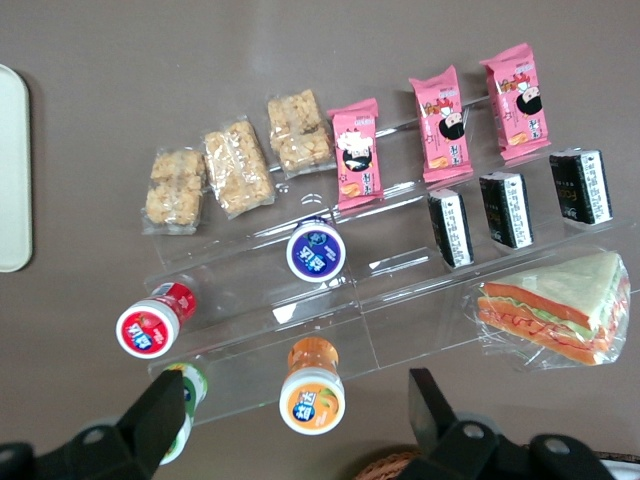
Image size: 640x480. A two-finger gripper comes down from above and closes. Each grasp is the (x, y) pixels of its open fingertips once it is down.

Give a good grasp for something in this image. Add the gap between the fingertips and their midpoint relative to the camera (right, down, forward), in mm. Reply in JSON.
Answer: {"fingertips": [[326, 160], [381, 155]], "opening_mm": 68, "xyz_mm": [37, -101, 474]}

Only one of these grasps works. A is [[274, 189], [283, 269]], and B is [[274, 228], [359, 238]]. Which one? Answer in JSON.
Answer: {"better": "B", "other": "slips"}

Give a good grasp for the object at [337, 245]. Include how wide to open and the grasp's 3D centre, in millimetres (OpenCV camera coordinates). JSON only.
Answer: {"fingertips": [[278, 247], [352, 246]], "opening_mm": 74, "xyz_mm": [-9, 6, 387]}

